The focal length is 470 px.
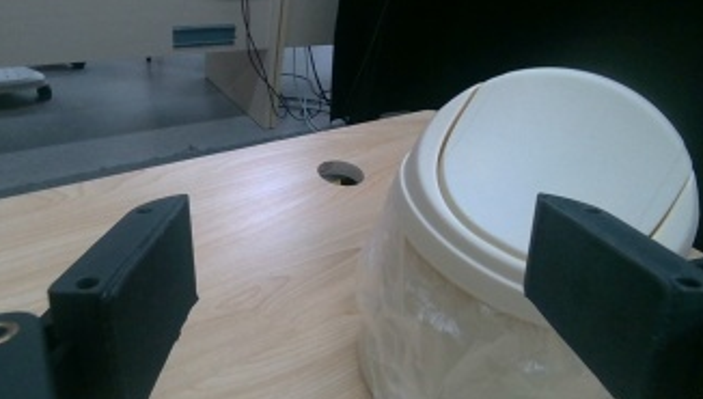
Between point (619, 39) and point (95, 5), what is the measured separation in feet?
4.10

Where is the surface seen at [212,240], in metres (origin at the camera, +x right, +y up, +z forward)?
(-0.113, -0.033, 0.369)

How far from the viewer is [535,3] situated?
1.08 meters

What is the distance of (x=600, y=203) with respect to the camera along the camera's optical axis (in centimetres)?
20.1

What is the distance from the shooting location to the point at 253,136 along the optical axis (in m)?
1.74

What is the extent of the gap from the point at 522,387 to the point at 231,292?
0.656ft

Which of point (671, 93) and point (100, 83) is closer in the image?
point (671, 93)

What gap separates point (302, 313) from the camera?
12.85 inches

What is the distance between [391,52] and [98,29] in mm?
867

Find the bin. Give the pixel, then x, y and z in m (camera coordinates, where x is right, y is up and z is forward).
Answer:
(542, 145), at (0.081, 0.023, 0.207)

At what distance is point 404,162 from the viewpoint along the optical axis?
0.24 meters

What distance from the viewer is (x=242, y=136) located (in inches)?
67.86

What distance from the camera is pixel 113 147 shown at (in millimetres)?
1494

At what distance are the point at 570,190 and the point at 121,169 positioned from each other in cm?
145.6

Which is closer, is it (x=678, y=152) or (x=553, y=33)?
(x=678, y=152)

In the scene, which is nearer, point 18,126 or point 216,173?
point 216,173

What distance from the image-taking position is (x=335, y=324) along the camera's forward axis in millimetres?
324

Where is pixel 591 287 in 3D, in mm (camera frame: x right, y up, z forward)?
(42, -16, 86)
